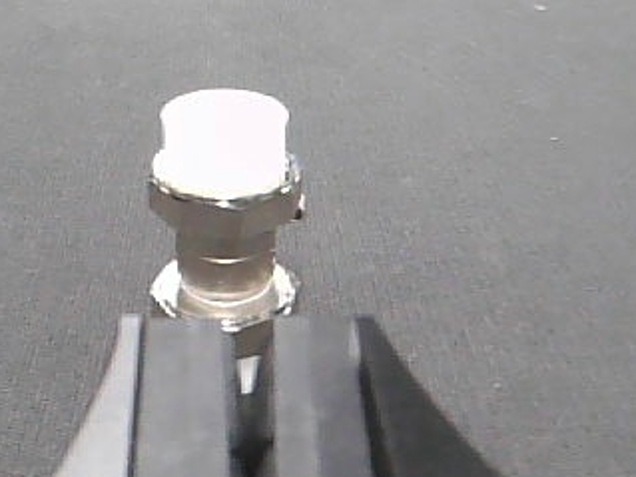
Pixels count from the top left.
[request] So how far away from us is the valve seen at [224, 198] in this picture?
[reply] It's 0.29 meters away.
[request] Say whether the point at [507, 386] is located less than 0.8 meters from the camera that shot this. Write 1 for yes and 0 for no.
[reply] 1
